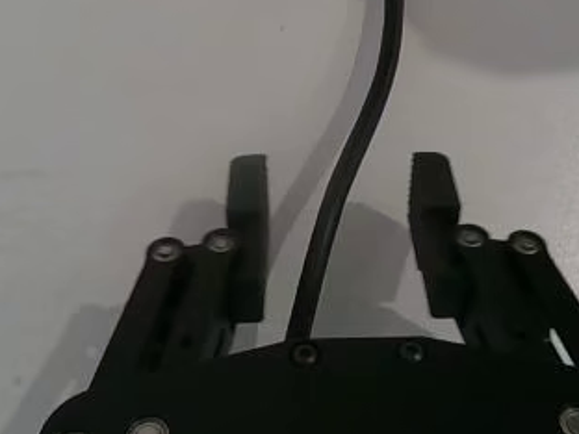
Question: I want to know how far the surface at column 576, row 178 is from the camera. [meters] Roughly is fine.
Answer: 0.20 m, roughly.

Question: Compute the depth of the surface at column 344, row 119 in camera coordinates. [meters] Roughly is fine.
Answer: Depth: 0.20 m.

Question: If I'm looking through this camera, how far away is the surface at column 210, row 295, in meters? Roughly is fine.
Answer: Maybe 0.15 m.

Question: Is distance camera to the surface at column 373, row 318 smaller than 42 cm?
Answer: Yes

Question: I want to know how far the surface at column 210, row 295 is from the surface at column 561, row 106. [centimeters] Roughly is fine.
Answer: Around 12 cm.

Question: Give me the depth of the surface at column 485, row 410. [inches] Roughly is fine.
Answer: Approximately 4 in.

